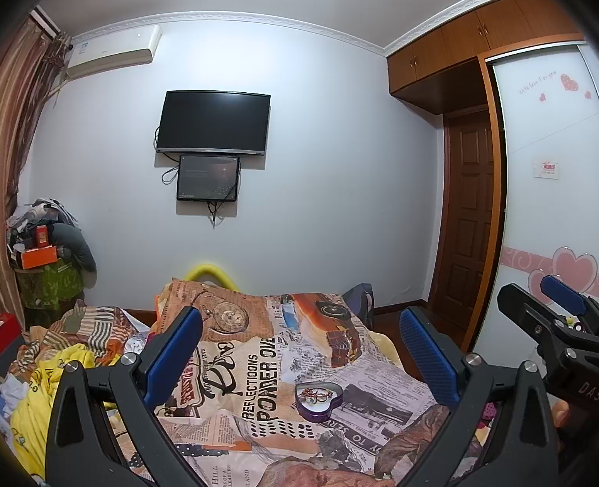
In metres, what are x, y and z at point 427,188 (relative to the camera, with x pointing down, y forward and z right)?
(-0.528, 2.019, 1.240)

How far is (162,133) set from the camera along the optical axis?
1.210 m

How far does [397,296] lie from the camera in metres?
2.129

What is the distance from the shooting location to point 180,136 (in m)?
1.259

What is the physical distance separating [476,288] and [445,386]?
6.985 ft

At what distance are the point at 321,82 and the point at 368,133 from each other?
565 millimetres

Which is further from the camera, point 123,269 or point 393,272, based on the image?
point 393,272

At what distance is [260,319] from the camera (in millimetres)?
809

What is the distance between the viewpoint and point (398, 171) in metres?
1.875

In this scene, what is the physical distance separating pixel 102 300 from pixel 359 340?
1784mm

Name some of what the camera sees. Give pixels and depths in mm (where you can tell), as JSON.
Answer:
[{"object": "yellow garment", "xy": [42, 379]}, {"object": "cluttered stand", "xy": [46, 263]}, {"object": "purple heart-shaped tin", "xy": [318, 400], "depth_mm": 400}, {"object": "wall TV", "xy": [214, 122], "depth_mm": 1309}, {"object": "wooden door", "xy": [467, 220], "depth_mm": 1712}, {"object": "newspaper-print bedspread", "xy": [262, 363], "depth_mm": 522}]

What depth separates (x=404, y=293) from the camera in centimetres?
215.8

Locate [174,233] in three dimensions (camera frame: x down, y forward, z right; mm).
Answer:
(-67, 1422, -830)

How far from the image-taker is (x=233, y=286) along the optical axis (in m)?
1.575

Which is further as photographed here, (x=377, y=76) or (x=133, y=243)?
(x=377, y=76)

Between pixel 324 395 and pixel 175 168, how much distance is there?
150.5 cm

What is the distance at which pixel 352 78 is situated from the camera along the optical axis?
5.239ft
